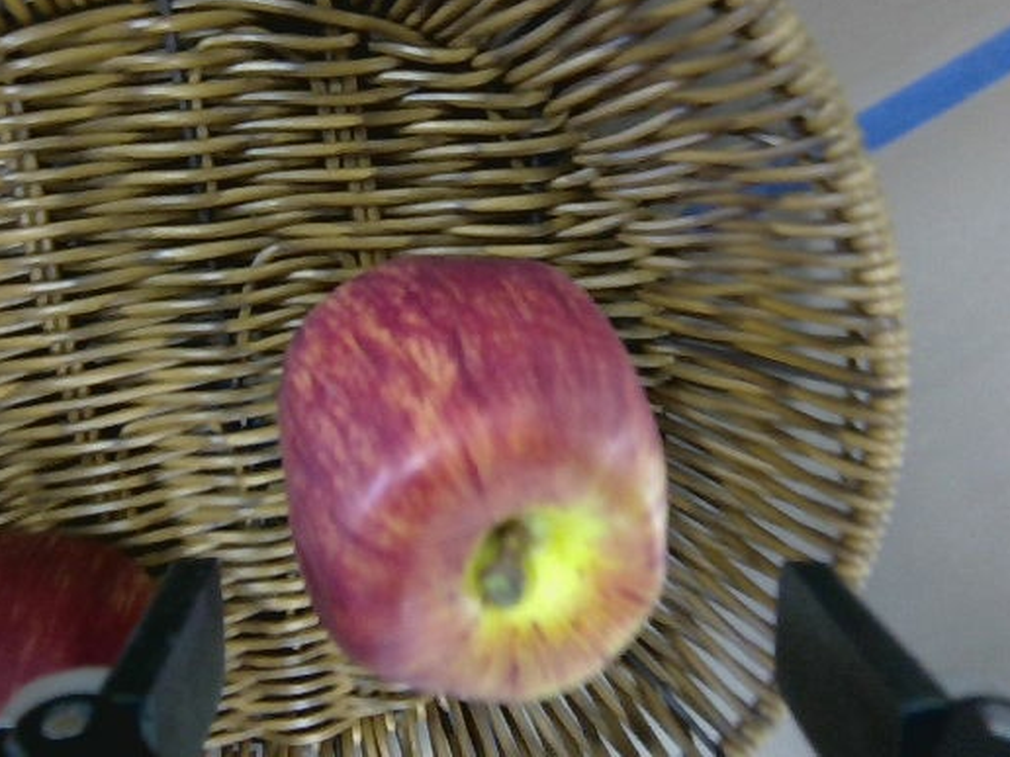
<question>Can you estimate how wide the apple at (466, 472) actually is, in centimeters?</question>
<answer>5.8</answer>
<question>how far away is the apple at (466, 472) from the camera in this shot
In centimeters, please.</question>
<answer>12.5</answer>
